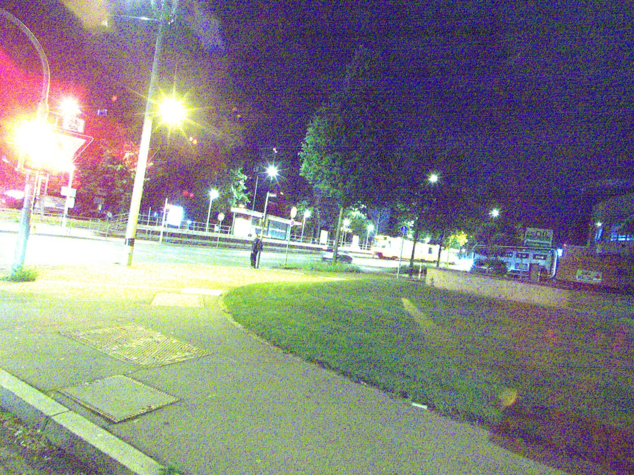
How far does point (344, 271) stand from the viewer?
23672mm

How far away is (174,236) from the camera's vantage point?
39003mm

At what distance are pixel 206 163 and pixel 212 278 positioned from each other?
157 ft

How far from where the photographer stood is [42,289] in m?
7.64

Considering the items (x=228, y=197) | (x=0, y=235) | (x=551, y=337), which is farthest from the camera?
(x=228, y=197)

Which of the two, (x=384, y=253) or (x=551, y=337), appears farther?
(x=384, y=253)

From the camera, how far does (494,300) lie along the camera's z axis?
6.89m

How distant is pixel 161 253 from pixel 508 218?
54463mm

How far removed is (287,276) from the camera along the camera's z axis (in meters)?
16.5

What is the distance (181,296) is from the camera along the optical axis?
846 centimetres

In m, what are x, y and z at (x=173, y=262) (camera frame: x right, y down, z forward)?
(-6.67, 1.12, 18.35)

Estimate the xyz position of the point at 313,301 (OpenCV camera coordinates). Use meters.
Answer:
(-0.07, 1.19, 7.59)

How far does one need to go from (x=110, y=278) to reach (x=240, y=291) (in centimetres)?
347

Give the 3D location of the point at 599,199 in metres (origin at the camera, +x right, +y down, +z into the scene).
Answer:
(40.31, -5.17, 54.81)

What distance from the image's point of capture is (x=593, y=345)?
206 inches

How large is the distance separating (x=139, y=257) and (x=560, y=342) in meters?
17.4

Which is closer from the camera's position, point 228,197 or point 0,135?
point 0,135

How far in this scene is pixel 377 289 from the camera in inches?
319

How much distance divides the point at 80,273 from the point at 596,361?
444 inches

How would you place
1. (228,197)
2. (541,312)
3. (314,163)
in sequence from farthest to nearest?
1. (228,197)
2. (314,163)
3. (541,312)

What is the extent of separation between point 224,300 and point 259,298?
752 millimetres

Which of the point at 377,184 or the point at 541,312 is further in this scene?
the point at 377,184

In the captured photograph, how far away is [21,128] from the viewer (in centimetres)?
4348
